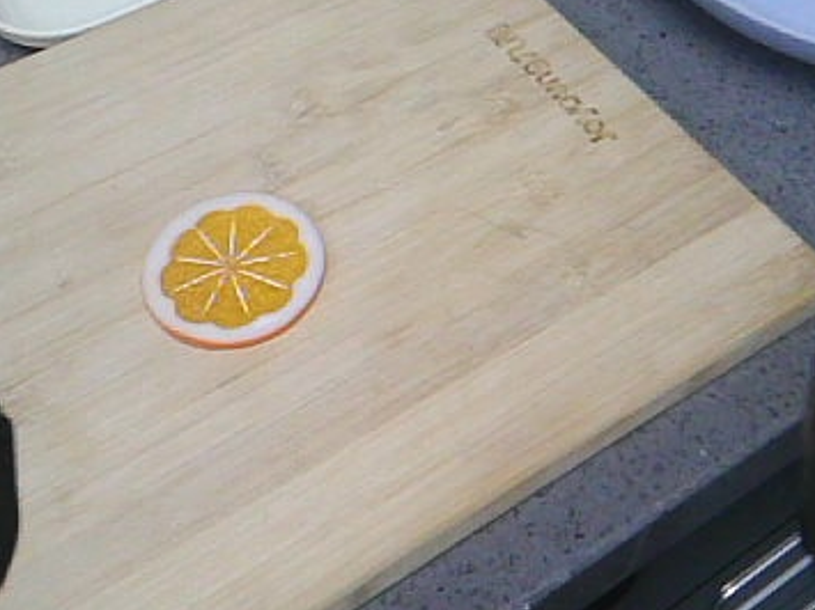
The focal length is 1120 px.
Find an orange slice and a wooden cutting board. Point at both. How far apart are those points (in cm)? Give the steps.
Orange slice: at (235, 269), depth: about 35.6 cm
Wooden cutting board: at (552, 264), depth: about 35.7 cm
Gap across the image: about 10.0 cm
Depth gap = 35.7 - 35.6 = 0.1 cm
Straight-line distance = sqrt(gap across the image^2 + depth gap^2) = sqrt(10.0^2 + 0.1^2) = 10.0 cm
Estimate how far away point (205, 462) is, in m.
0.318
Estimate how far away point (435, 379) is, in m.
0.333
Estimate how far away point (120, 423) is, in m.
0.326
